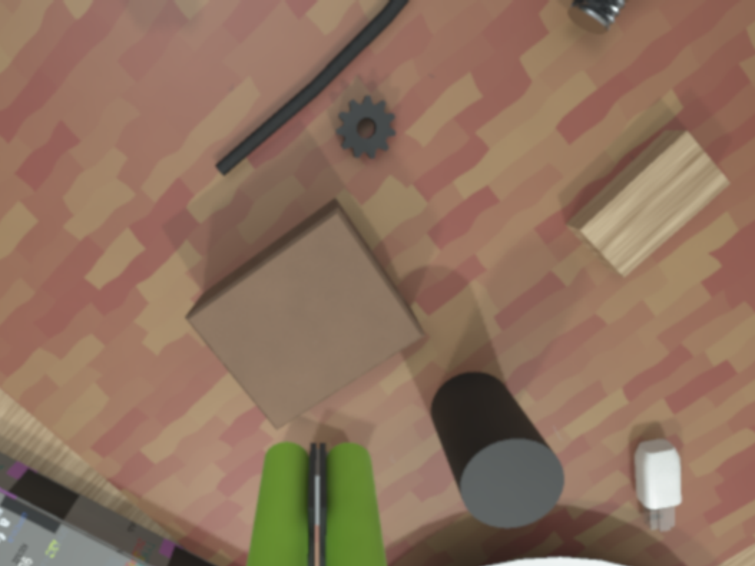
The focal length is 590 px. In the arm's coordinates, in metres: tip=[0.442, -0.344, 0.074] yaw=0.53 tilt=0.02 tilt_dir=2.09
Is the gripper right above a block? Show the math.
Block: pixel (305, 315)
Spot straight below the gripper: (319, 331)
Offset right in the image: about -0.005 m
Offset up in the image: about 0.007 m
Image right, in the arm's axes = (cos(yaw), sin(yaw)) = (cos(0.53), sin(0.53)) = (0.863, 0.506)
Image up, in the arm's axes = (-sin(yaw), cos(yaw)) = (-0.506, 0.863)
Move = offset right * image right + offset up * image up = -0.005 * (0.863, 0.506) + 0.007 * (-0.506, 0.863) = (-0.008, 0.004) m
Goal = tip + move = (0.442, -0.344) + (-0.008, 0.004) = (0.434, -0.340) m
Length of the move = sqrt((-0.008)^2 + 0.004^2) = 0.009 m
Lined up (within 0.02 m)? 0.009 < 0.02, so yes
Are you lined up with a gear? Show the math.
Gear: pixel (378, 126)
Spot straight below the gripper: (319, 331)
Offset right in the image: about 0.023 m
Offset up in the image: about 0.076 m
Image right, in the arm's axes = (cos(yaw), sin(yaw)) = (cos(0.53), sin(0.53)) = (0.863, 0.506)
Image up, in the arm's axes = (-sin(yaw), cos(yaw)) = (-0.506, 0.863)
Move = offset right * image right + offset up * image up = 0.023 * (0.863, 0.506) + 0.076 * (-0.506, 0.863) = (-0.019, 0.077) m
Goal = tip + move = (0.442, -0.344) + (-0.019, 0.077) = (0.423, -0.267) m
Length of the move = sqrt((-0.019)^2 + 0.077^2) = 0.079 m
Lined up (within 0.02 m)? 0.079 >= 0.02, so no
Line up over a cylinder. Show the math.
Cylinder: pixel (494, 452)
Spot straight below the gripper: (319, 331)
Offset right in the image: about 0.065 m
Offset up in the image: about -0.037 m
Image right, in the arm's axes = (cos(yaw), sin(yaw)) = (cos(0.53), sin(0.53)) = (0.863, 0.506)
Image up, in the arm's axes = (-sin(yaw), cos(yaw)) = (-0.506, 0.863)
Move = offset right * image right + offset up * image up = 0.065 * (0.863, 0.506) + (-0.037) * (-0.506, 0.863) = (0.075, 0.001) m
Goal = tip + move = (0.442, -0.344) + (0.075, 0.001) = (0.517, -0.343) m
Length of the move = sqrt(0.075^2 + 0.001^2) = 0.075 m
Lined up before the move (within 0.02 m)? 0.075 >= 0.02, so no
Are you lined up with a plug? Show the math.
Plug: pixel (658, 482)
Spot straight below the gripper: (319, 331)
Offset right in the image: about 0.162 m
Offset up in the image: about -0.082 m
Image right, in the arm's axes = (cos(yaw), sin(yaw)) = (cos(0.53), sin(0.53)) = (0.863, 0.506)
Image up, in the arm's axes = (-sin(yaw), cos(yaw)) = (-0.506, 0.863)
Move = offset right * image right + offset up * image up = 0.162 * (0.863, 0.506) + (-0.082) * (-0.506, 0.863) = (0.181, 0.011) m
Goal = tip + move = (0.442, -0.344) + (0.181, 0.011) = (0.623, -0.333) m
Length of the move = sqrt(0.181^2 + 0.011^2) = 0.181 m
Lined up (within 0.02 m)? 0.181 >= 0.02, so no
